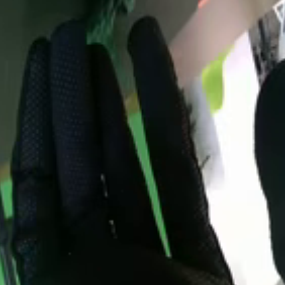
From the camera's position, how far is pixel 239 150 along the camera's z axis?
335.5 centimetres

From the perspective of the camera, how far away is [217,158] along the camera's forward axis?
10.369 feet

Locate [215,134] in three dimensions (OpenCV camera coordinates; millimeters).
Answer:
(987, -62, 3143)

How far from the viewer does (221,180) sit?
3138 mm

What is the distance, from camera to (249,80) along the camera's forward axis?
12.393 ft

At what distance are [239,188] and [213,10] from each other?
128.27 inches

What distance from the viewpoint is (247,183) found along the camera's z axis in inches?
132.24

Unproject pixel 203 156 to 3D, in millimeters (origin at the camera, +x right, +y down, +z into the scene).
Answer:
(859, 114, 3285)

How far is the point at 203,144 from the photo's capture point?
3.271 m

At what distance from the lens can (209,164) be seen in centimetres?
324.1

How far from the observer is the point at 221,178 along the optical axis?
313.7 centimetres

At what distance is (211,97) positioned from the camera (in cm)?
315.9

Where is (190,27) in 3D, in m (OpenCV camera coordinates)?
(0.058, -0.078, 0.276)
